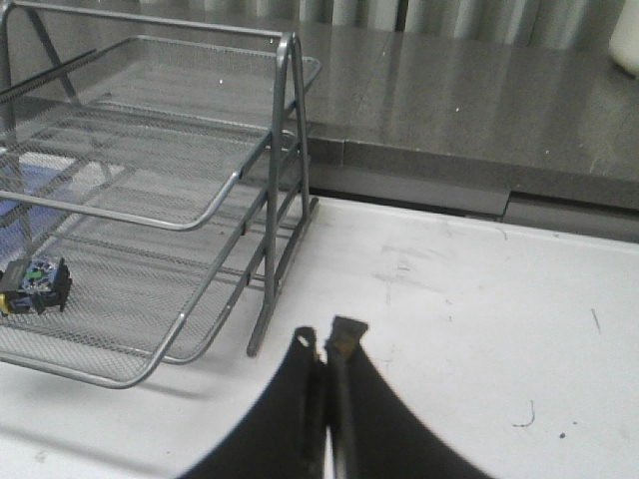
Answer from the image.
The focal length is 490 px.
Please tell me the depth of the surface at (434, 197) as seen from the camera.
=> 666 millimeters
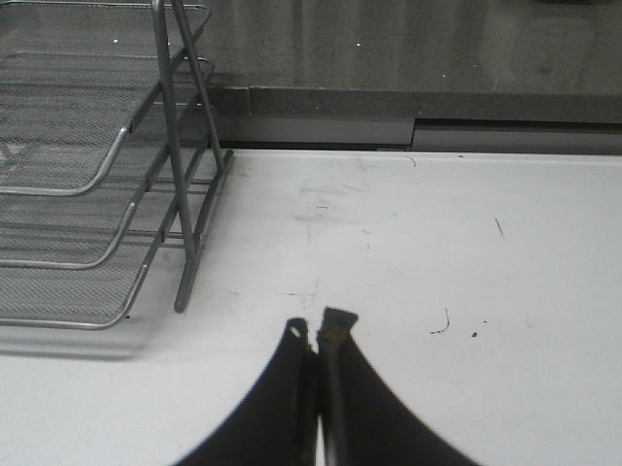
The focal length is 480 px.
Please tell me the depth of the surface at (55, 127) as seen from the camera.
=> 413 millimeters
